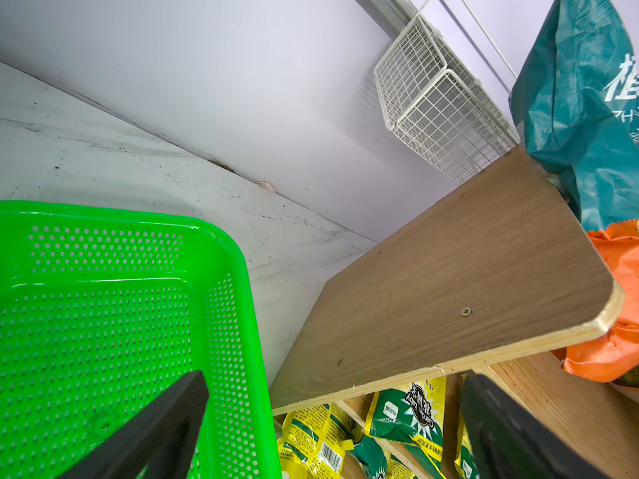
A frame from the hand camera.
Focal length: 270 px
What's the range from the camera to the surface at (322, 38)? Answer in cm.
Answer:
38.4 centimeters from the camera.
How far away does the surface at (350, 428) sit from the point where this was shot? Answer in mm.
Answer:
401 millimeters or so.
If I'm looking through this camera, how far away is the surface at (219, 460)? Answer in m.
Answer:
About 0.329 meters.
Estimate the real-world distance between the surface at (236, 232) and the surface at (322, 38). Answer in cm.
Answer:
About 33.2 centimeters.
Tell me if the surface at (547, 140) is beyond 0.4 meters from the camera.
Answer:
No
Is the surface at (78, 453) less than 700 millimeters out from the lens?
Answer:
Yes
